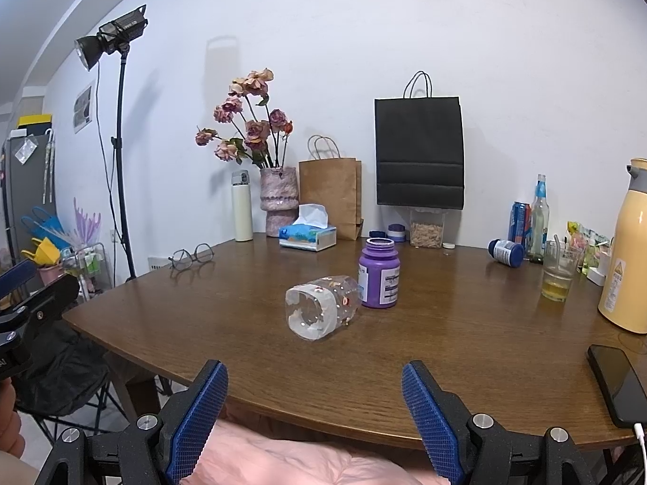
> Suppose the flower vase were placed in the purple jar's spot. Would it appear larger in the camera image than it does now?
Yes.
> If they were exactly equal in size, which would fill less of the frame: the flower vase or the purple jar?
The flower vase.
